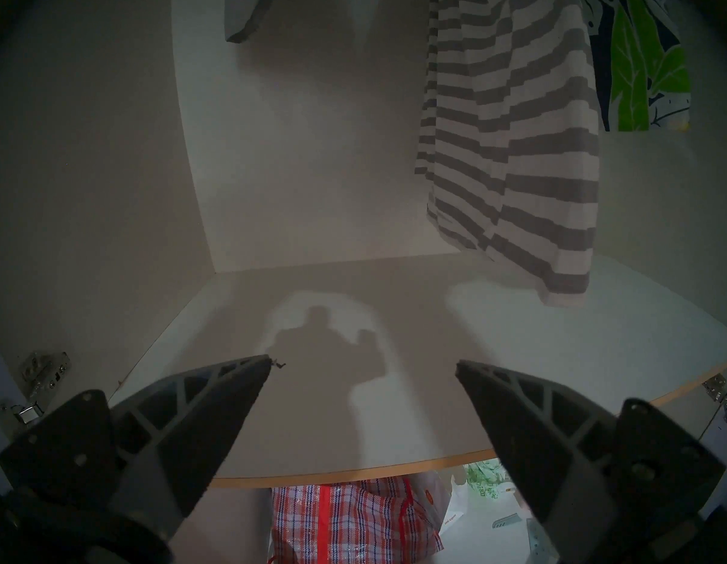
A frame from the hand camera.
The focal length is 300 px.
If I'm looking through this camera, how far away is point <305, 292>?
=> 0.569 m
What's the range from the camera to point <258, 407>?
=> 0.311 m
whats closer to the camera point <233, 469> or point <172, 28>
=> Point <233, 469>
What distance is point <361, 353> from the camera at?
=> 0.391 m
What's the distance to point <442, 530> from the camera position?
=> 0.765 m
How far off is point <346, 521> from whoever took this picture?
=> 0.681 m
